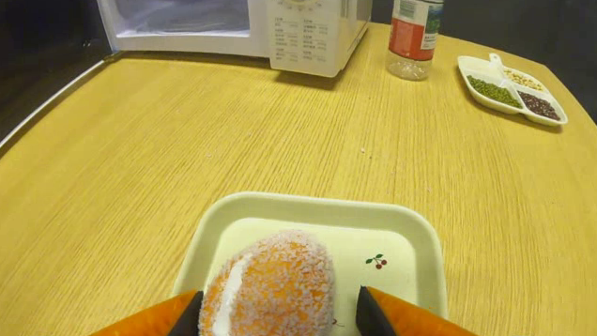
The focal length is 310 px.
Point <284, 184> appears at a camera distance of 228 millimeters.
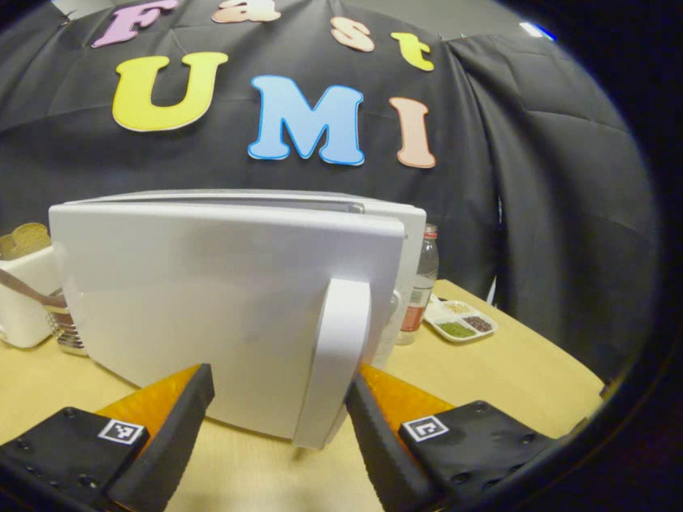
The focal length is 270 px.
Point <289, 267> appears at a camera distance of 139 millimeters.
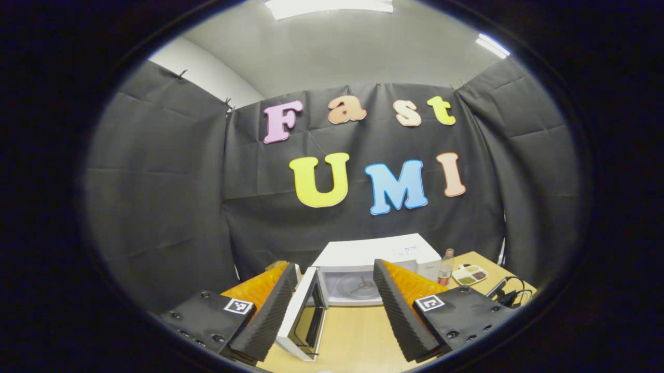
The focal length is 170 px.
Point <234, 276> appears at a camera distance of 802 millimeters.
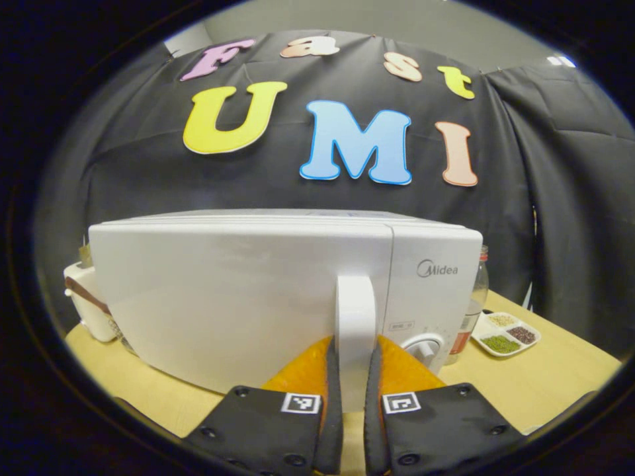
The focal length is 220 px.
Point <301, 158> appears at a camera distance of 569 millimeters.
